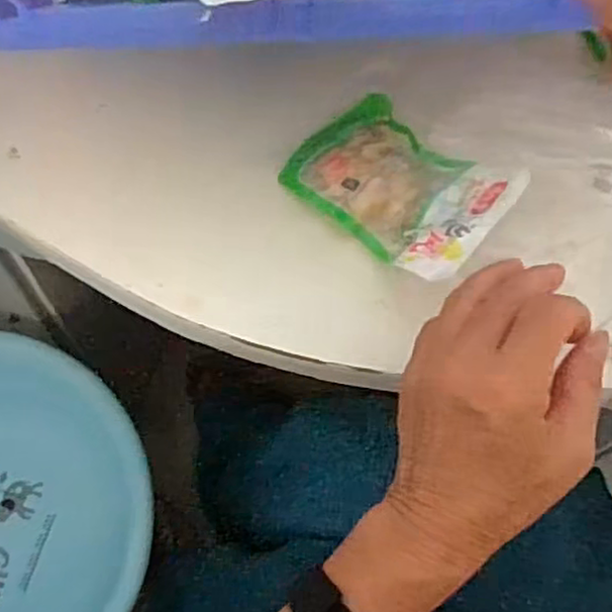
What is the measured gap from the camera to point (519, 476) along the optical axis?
0.986 feet

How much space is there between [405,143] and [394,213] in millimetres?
46

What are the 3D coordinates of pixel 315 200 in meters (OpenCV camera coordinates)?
(0.004, -0.059, 0.425)

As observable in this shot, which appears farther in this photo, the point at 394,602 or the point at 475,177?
the point at 475,177

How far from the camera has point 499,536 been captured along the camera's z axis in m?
0.308

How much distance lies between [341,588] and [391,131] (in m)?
0.258

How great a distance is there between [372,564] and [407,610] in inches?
1.07

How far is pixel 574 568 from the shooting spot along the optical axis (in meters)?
0.420

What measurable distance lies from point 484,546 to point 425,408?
0.220ft

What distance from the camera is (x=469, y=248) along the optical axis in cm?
39.0

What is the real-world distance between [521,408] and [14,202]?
0.315 metres

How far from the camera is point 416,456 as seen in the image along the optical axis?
1.070 ft

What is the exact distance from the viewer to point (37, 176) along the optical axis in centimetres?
43.5

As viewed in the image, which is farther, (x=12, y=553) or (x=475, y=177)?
(x=12, y=553)

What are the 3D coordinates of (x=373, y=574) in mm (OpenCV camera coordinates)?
(30, 122, 303)

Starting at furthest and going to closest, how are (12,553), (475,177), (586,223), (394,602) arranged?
(12,553) → (475,177) → (586,223) → (394,602)

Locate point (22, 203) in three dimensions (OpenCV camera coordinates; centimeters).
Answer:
(-17.5, -6.1, 42.3)

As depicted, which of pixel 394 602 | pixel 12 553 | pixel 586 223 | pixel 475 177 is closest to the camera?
pixel 394 602

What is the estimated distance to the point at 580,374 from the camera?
12.92 inches

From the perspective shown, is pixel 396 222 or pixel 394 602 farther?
pixel 396 222

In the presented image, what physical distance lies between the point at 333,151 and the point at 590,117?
5.26 inches

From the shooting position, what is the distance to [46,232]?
422mm

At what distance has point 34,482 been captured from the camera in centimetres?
70.1
